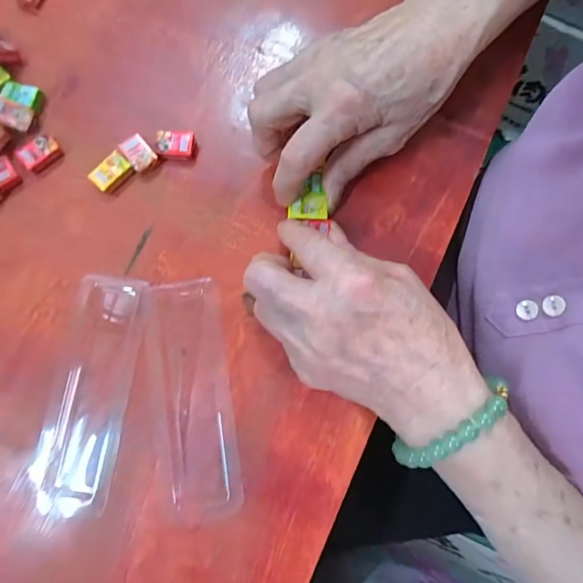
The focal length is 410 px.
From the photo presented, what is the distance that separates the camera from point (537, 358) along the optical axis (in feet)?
0.783

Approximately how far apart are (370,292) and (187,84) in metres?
0.203

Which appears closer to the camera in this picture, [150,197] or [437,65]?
[437,65]

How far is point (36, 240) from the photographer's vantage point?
0.271m

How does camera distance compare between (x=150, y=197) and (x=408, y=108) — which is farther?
(x=150, y=197)

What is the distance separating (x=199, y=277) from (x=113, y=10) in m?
0.216

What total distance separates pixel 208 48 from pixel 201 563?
0.334 m

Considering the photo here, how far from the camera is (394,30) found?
0.220m

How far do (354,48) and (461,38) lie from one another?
57 mm

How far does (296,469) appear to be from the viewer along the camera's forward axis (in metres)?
0.243

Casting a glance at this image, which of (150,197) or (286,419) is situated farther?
(150,197)

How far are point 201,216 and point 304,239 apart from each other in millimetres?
84

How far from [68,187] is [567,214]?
12.24 inches

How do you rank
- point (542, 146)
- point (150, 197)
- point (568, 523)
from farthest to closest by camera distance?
point (150, 197), point (542, 146), point (568, 523)

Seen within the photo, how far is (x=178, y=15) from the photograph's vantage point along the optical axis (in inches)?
11.81

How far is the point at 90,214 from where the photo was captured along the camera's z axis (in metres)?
0.273

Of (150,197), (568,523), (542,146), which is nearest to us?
(568,523)

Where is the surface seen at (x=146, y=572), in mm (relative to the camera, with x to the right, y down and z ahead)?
(-83, 160, 233)

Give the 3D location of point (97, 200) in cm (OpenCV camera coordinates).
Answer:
(-13.0, -6.1, 27.4)

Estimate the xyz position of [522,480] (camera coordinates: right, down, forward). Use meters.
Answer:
(0.115, 0.094, 0.204)

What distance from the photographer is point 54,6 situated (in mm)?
304

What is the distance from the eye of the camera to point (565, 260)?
23.8 centimetres

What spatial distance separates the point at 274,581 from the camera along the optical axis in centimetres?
23.0
